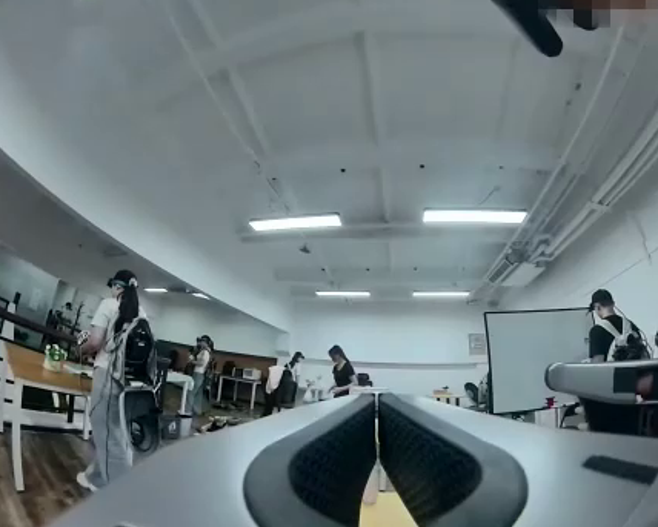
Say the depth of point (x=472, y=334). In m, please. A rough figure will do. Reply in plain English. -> Point (x=472, y=334) has a depth from the camera of 5.2 m.
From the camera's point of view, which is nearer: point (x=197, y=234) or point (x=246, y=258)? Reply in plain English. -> Depth-wise, of point (x=197, y=234) and point (x=246, y=258), the nearer is point (x=197, y=234).
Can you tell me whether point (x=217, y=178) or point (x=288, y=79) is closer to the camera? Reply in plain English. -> Weighing point (x=217, y=178) against point (x=288, y=79) for camera distance, the nearer is point (x=288, y=79).
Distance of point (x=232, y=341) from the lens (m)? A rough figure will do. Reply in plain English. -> The estimated depth of point (x=232, y=341) from the camera is 7.0 m.
